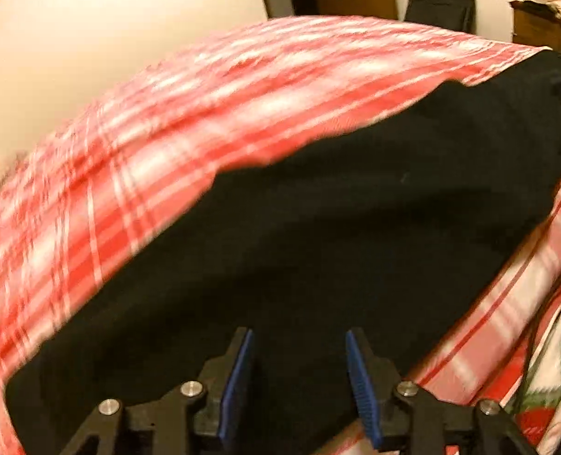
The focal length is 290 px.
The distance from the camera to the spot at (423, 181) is eighteen centimetres.
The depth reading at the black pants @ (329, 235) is seventeen centimetres.
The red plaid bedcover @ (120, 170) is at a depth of thirty-one centimetres.
